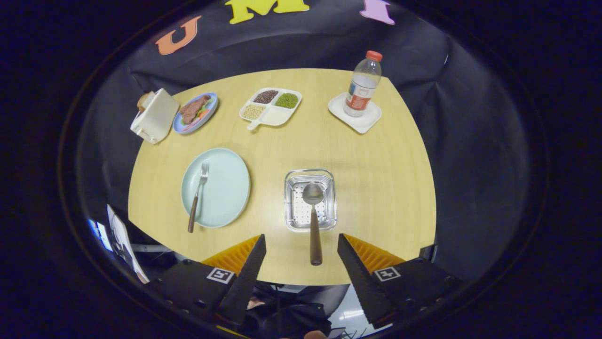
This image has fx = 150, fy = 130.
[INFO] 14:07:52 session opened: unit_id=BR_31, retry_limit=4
**Question:** Is the spot at (227, 94) at a shallower depth than the spot at (353, 188)? Answer in JSON.
**Answer:** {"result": false}

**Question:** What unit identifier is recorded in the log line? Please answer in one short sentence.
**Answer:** The recorded unit identifier is BR_31.

**Question:** camera distance: the food plate at (195, 113) less than the pale-green round plate at (225, 188)? Answer in JSON.
**Answer:** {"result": false}

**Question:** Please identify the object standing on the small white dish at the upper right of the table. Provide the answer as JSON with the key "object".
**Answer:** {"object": "plastic bottle with a red cap"}

**Question:** Is the divided tray at (271, 107) out past 8 in from the camera? Answer in JSON.
**Answer:** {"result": true}

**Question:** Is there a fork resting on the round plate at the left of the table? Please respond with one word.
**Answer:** Yes

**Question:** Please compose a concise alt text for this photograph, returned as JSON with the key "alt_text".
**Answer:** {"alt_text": "Wide-angle view of a light wooden table set with dishes, cutlery and a bottle, with gripper fingers at the lower edge."}

**Question:** Which of the two, the bottle at (363, 85) or the wooden-handled fork at (198, 196), is further from the camera? Answer in JSON.
**Answer:** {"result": "wooden-handled fork"}

